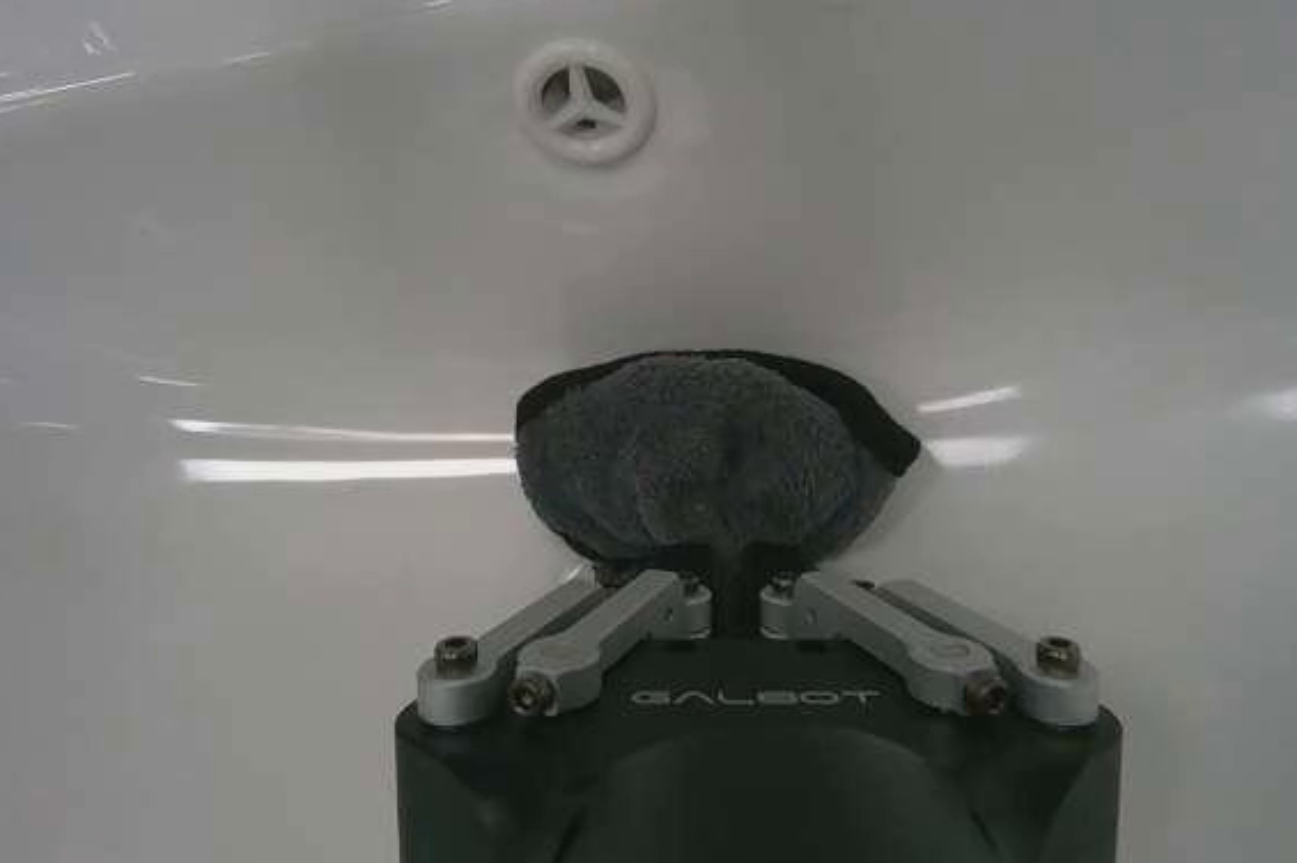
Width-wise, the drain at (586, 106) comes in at 2.7 centimetres.
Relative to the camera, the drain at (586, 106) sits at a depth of 17.6 centimetres.
